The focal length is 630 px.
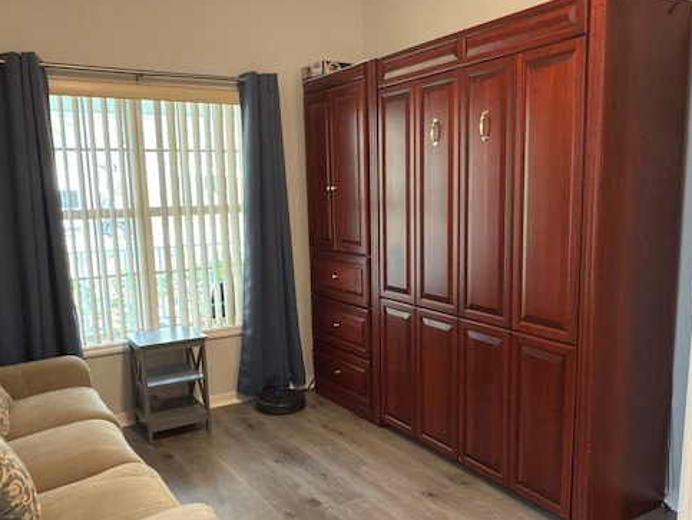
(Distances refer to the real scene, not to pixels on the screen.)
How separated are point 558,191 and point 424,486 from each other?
1.48 metres

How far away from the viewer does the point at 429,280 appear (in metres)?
3.11

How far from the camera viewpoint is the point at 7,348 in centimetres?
328

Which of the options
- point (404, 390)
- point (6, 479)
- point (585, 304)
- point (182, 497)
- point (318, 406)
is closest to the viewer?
point (6, 479)

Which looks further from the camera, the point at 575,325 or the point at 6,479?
the point at 575,325

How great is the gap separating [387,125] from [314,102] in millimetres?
835

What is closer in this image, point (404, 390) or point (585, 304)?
point (585, 304)

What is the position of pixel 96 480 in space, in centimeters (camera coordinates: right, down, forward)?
(-84, 74, 210)

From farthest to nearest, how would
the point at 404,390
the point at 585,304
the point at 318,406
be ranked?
the point at 318,406
the point at 404,390
the point at 585,304

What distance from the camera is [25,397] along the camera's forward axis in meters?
2.98

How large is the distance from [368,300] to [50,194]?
1.78m

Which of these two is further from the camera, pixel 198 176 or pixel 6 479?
pixel 198 176

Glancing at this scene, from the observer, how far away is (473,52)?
8.89ft

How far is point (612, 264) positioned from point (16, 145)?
2.85m

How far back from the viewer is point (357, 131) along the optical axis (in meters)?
3.56

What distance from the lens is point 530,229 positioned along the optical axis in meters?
2.50

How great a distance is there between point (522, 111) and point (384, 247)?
1175mm

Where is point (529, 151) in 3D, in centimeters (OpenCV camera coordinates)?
(73, -43, 248)

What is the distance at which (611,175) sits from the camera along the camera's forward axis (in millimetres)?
2240

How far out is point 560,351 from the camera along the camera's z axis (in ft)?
7.94

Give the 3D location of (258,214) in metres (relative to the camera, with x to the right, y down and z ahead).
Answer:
(-0.54, -0.28, 3.93)

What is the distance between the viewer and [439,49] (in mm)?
2905

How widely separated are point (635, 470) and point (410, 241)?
1.47 m
